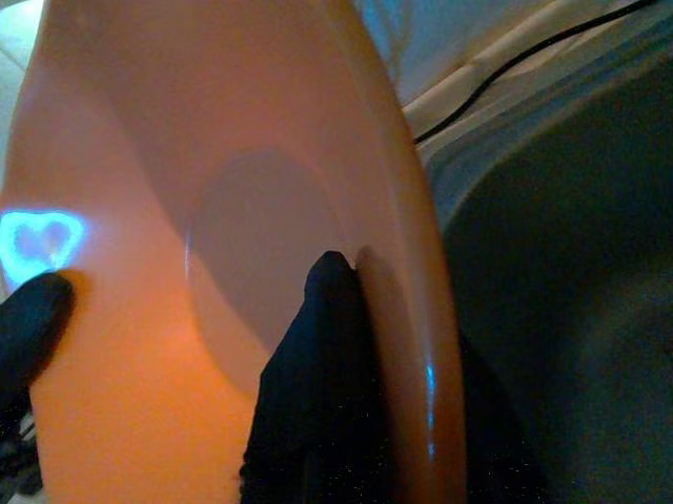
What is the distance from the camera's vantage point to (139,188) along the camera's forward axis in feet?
0.57

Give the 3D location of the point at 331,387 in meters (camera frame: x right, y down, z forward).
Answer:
(0.000, 0.021, 0.061)

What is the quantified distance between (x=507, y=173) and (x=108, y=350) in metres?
0.27

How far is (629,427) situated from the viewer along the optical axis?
0.28 meters

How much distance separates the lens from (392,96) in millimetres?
61

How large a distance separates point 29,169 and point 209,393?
118 mm

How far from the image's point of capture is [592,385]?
0.30 m

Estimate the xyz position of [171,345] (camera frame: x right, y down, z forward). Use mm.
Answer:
(-67, 42, 176)

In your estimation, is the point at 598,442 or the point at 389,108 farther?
the point at 598,442

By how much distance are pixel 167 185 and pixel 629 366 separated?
323 mm

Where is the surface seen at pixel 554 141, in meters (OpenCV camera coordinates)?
(0.152, -0.071, 0.285)

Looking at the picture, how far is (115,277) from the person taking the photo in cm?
18.2

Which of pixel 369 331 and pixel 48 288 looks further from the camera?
pixel 48 288

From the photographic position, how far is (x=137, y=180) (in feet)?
0.56

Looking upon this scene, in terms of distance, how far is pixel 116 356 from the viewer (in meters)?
0.18

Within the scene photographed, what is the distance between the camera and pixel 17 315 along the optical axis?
17.5cm

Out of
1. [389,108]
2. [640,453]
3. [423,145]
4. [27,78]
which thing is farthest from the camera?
[423,145]

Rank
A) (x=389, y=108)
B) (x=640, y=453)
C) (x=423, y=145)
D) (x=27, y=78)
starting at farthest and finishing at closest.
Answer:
(x=423, y=145) > (x=640, y=453) > (x=27, y=78) > (x=389, y=108)

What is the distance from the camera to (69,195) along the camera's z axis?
0.18 metres

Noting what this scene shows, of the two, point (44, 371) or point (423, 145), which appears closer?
point (44, 371)

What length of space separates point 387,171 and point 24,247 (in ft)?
0.62

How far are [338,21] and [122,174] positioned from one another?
14.0 centimetres

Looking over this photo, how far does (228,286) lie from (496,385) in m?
0.11
